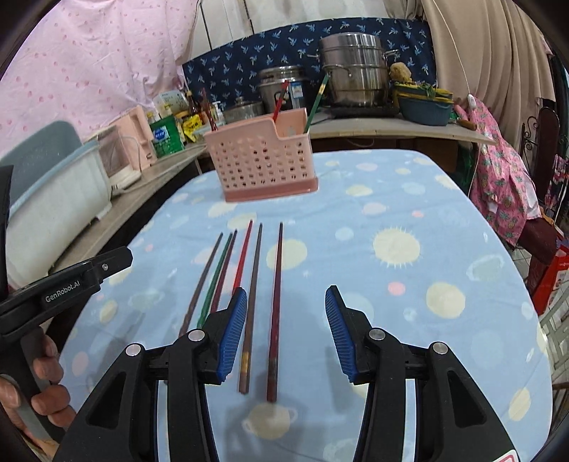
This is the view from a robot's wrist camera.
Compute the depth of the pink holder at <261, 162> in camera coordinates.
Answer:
About 0.363 metres
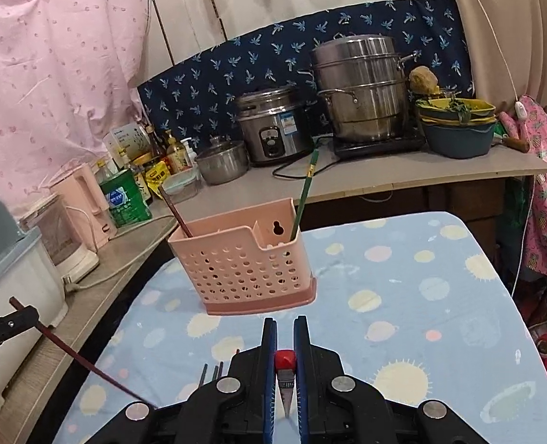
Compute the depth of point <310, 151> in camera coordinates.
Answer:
About 1.033 metres
